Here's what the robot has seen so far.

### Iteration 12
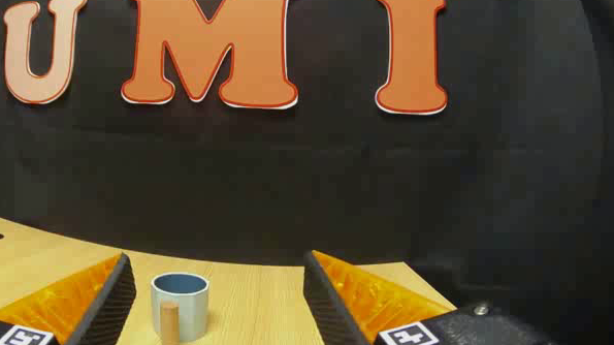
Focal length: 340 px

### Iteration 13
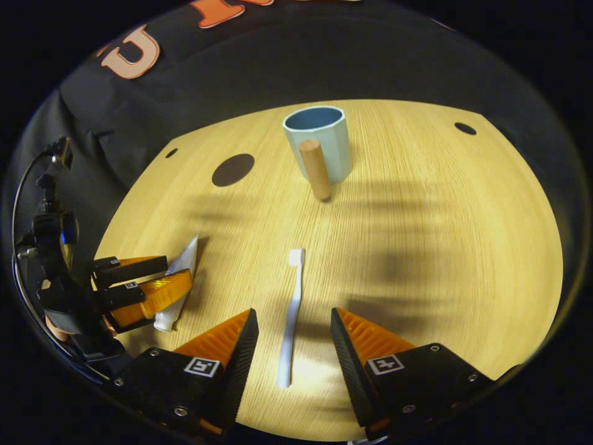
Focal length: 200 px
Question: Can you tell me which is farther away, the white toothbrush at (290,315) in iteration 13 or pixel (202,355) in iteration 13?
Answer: the white toothbrush at (290,315) in iteration 13

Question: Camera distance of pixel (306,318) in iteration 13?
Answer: 17.8 centimeters

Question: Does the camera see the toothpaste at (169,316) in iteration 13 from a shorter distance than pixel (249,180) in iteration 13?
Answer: yes

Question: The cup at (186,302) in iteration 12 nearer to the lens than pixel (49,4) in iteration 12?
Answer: yes

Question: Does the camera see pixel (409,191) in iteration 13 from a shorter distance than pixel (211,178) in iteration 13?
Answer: yes

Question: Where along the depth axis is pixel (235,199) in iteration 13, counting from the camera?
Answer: 29.9 centimeters

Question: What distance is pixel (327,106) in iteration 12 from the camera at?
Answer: 67.9 centimeters

